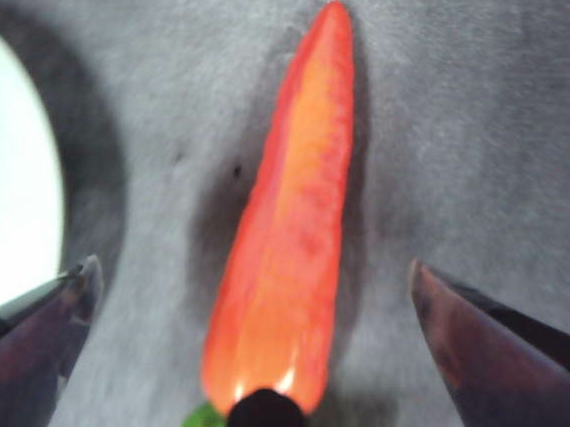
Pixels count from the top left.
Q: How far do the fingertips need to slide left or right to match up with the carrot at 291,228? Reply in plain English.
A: Centering the tool tip on the carrot at 291,228 calls for a sideways translation of 0.01 m to the right.
